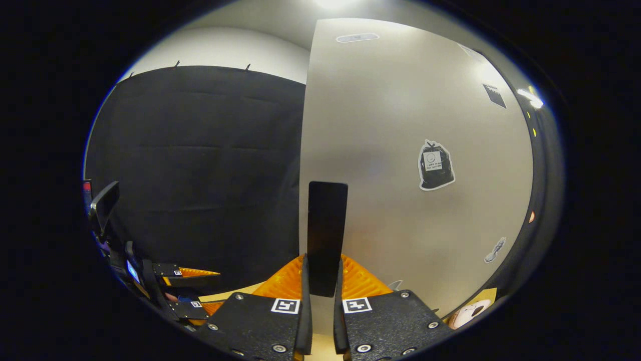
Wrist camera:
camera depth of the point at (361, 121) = 16.3 cm.
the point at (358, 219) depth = 16.4 cm.
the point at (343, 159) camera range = 17.2 cm.
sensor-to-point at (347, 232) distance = 17.0 cm.
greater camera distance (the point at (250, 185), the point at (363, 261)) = The point at (250, 185).
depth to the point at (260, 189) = 67.3 cm.
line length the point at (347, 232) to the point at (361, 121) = 14.1 cm.
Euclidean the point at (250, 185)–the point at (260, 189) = 5.2 cm.
